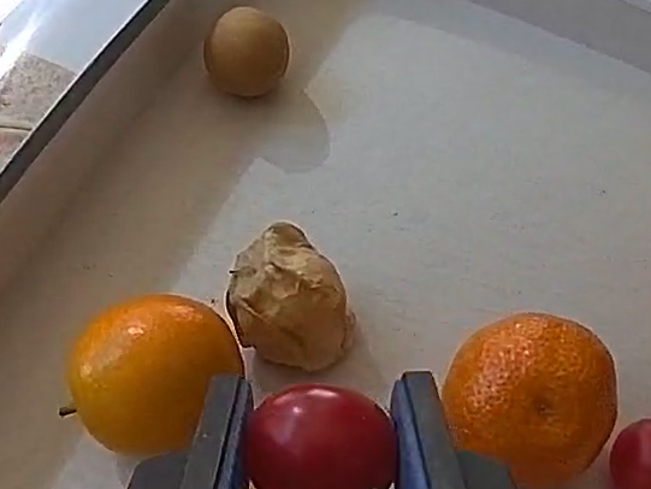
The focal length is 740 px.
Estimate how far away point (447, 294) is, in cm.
18.5
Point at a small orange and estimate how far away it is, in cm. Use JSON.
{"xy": [532, 381], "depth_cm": 13.7}
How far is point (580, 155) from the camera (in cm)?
21.7
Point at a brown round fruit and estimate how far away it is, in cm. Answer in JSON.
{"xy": [246, 54], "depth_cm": 20.3}
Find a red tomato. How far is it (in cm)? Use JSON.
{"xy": [319, 446], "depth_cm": 10.3}
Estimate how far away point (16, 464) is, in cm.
14.9
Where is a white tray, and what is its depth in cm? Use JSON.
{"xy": [499, 121], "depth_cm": 22.2}
